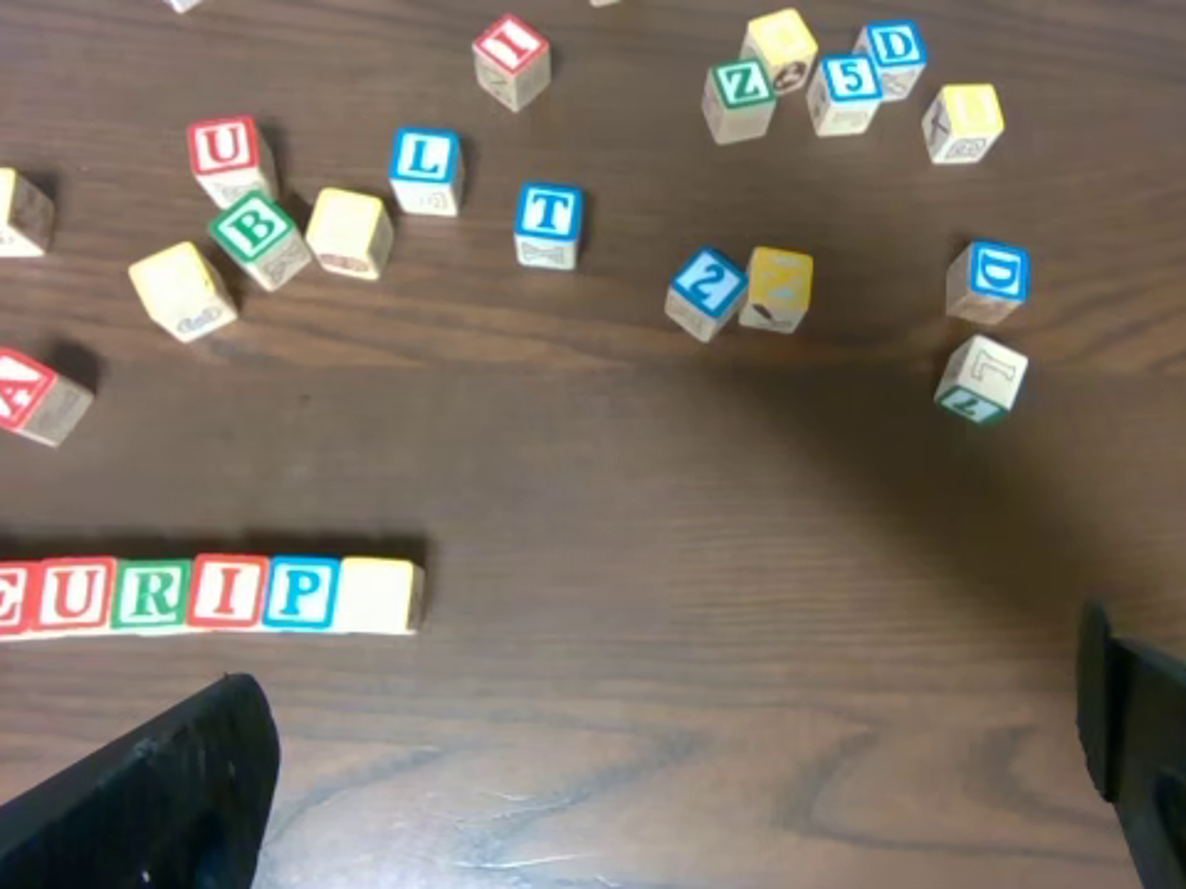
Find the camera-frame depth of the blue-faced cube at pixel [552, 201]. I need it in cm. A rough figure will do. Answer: 40
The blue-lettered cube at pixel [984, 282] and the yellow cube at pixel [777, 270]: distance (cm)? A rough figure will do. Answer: 11
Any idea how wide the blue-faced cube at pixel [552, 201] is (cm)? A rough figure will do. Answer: 3
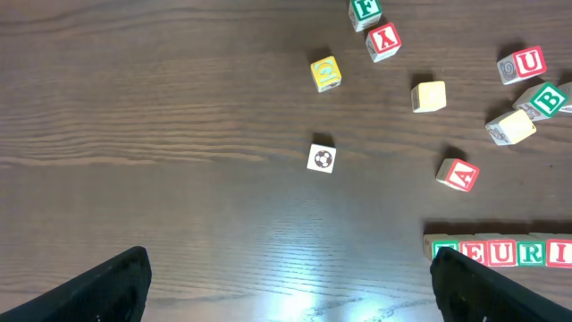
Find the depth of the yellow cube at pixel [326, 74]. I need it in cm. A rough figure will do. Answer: 35
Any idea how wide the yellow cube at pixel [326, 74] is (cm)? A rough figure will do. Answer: 3
